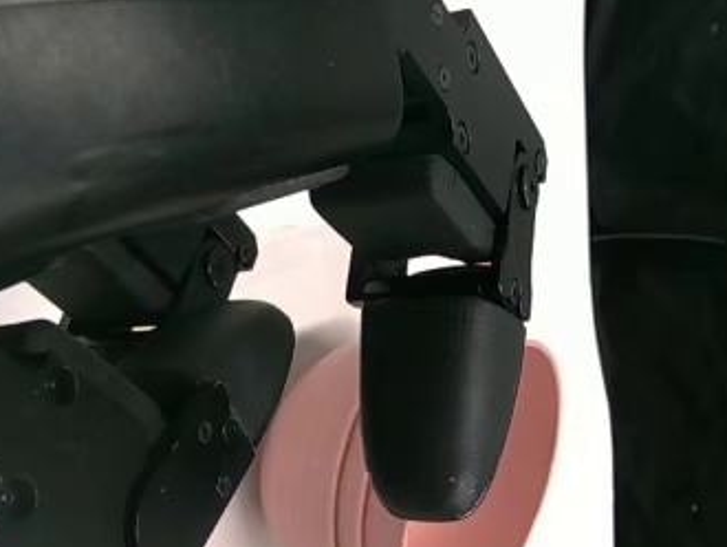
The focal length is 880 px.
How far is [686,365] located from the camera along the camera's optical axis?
0.91 meters

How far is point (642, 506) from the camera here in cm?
94.6

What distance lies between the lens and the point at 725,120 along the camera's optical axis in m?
0.83

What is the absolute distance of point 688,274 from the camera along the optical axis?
89.6cm

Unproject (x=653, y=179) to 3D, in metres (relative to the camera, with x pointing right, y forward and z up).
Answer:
(0.295, 0.886, 0.095)

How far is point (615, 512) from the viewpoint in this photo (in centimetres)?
96.4

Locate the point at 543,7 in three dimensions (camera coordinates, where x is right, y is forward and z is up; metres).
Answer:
(0.104, 0.513, 0.151)

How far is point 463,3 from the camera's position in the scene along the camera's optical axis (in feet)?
1.44

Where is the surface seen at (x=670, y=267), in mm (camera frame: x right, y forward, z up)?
(319, 893, 6)

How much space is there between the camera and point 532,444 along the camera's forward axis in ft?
1.16

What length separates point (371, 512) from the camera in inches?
10.68

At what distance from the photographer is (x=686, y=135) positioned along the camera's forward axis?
0.85 meters

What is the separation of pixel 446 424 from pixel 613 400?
86.3cm
